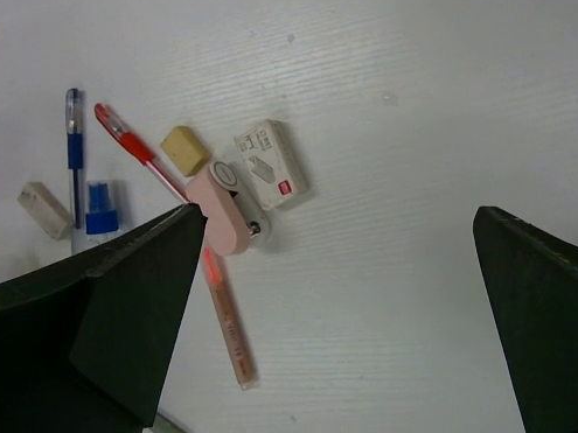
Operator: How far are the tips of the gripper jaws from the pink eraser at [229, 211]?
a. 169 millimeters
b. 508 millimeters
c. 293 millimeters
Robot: a. 169 millimeters
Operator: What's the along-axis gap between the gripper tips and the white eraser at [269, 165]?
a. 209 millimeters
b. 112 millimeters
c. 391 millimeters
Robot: b. 112 millimeters
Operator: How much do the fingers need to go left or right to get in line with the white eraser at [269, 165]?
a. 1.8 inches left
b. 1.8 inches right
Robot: a. 1.8 inches left
